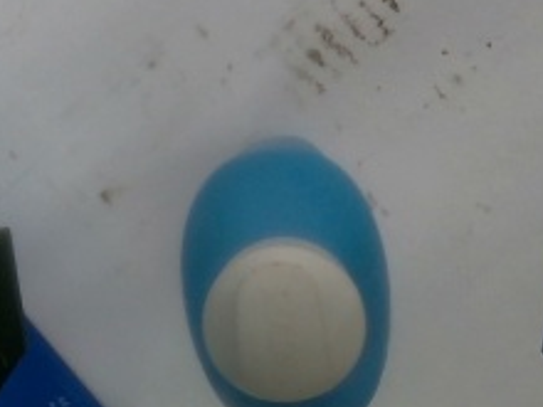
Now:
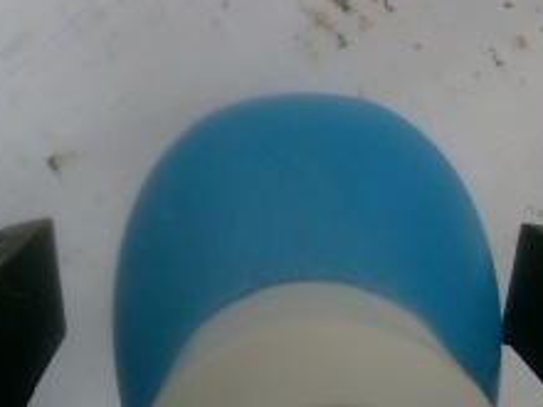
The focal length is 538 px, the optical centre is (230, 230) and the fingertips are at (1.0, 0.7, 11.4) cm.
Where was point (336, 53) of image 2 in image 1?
[317, 97]
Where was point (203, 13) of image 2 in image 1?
[214, 75]
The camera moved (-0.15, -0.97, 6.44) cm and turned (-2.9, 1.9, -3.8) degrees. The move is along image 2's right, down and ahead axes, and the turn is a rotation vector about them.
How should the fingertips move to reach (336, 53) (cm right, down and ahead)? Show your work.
In image 1: (317, 97)
Lens distortion: small
Without the rotation = (317, 97) rotated by (2.9, -1.9, 3.8) degrees = (309, 74)
Shift in x = 309 - 336 = -27 px
Pixels from centre = 309 - 230 = 79 px
Depth = (focal length * move right - pixels from centre * move ahead) / shift = (538 * (-0.15) - 79 * 6.44) / (-27) = (-80.7 - 508.76) / (-27) = -589.46 / (-27) = 21.8 cm
Right of the camera = (x - centre x) * depth / focal length = (336 - 230) * 21.8 / 538 = 4.3 cm
Down from the camera = (y - centre y) * depth / focal length = (53 - 230) * 21.8 / 538 = -7.2 cm
From the fingertips = (right, down, depth) - fingertips = (4.3, -7.2, 21.8) - (1.0, 0.7, 11.4) = (3.3, -7.9, 10.4) cm
Between the fingers? no
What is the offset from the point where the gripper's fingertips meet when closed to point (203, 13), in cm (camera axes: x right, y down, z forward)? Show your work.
In image 1: (214, 75)
Lens distortion: small
Without the rotation = (214, 75) rotated by (2.9, -1.9, 3.8) degrees = (207, 44)
Shift in y = 44 - 13 = 31 px
Pixels from centre = 44 - 230 = -186 px
Depth = (focal length * move down - pixels from centre * move ahead) / shift = (538 * (-0.97) - (-186) * 6.44) / 31 = (-521.86 - (-1197.84)) / 31 = 675.98 / 31 = 21.8 cm
Right of the camera = (x - centre x) * depth / focal length = (203 - 230) * 21.8 / 538 = -1.1 cm
Down from the camera = (y - centre y) * depth / focal length = (13 - 230) * 21.8 / 538 = -8.8 cm
From the fingertips = (right, down, depth) - fingertips = (-1.1, -8.8, 21.8) - (1.0, 0.7, 11.4) = (-2.1, -9.5, 10.4) cm
Between the fingers? no
